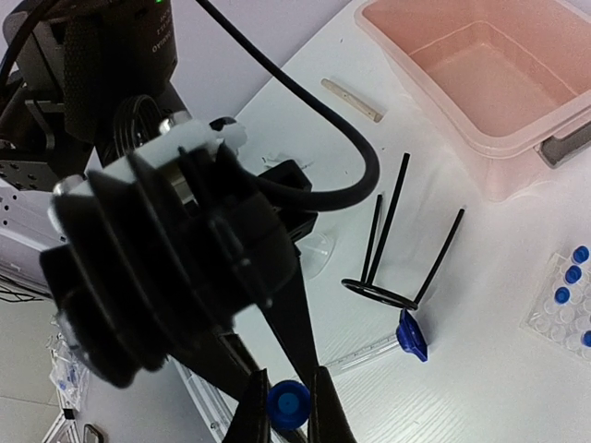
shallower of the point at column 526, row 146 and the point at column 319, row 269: The point at column 526, row 146
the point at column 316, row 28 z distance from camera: 63.5 centimetres
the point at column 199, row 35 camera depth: 50.9 centimetres
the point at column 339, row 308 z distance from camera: 36.1 centimetres
